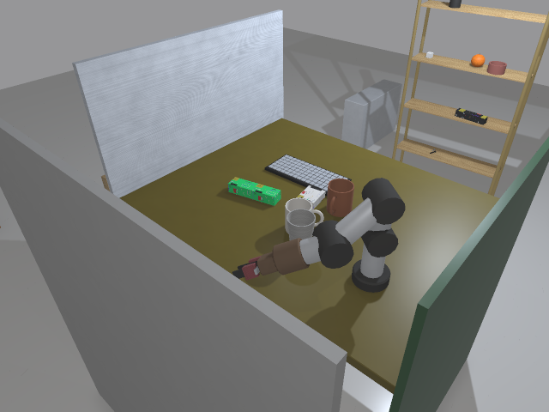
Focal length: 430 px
the cup at (300, 220) depth value = 1.25 meters
depth reading for the keyboard at (303, 172) = 1.58 meters
depth reading for the mug at (340, 200) = 1.35 meters
camera range to the box at (312, 196) = 1.43 meters
the spot at pixel (527, 340) camera range = 1.98 meters
nearer of the spot at pixel (503, 350) and the spot at pixel (294, 180) = The spot at pixel (294, 180)
